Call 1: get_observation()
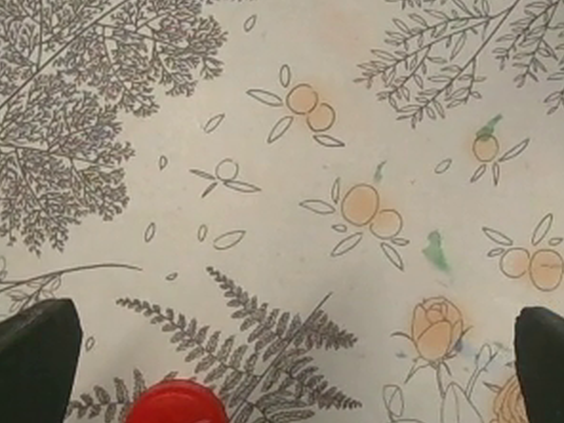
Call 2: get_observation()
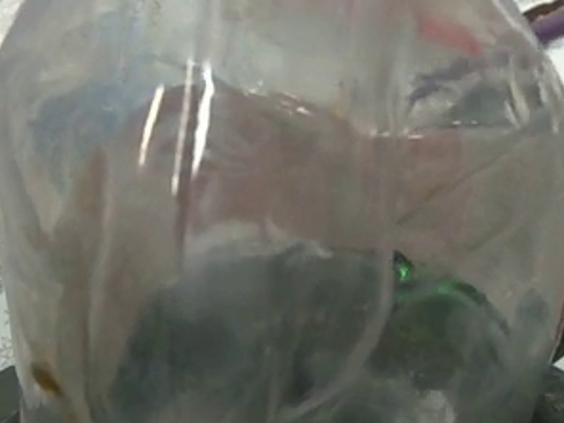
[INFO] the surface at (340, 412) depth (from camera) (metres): 0.080
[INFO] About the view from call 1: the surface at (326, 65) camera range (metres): 0.231
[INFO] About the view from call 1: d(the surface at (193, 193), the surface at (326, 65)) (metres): 0.057
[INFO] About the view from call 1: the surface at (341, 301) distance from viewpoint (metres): 0.225
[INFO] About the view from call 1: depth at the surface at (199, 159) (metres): 0.227
